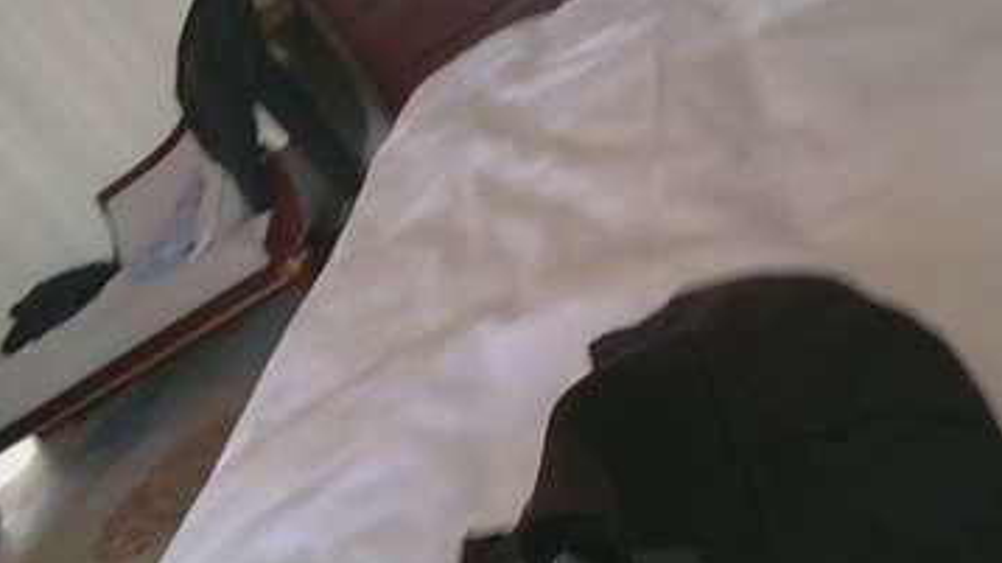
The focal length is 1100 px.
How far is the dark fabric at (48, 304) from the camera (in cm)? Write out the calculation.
True size ≈ 42.8 cm
Opposite edges: (11, 328), (113, 264)
Size in the image = √((113 - 11)² + (328 - 264)²) = 120 px
Depth = focal length · true size / size in the image = 1100 · 42.8 / 120 = 392.3 cm
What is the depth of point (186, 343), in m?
3.215
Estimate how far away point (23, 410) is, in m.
3.317
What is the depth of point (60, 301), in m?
3.803
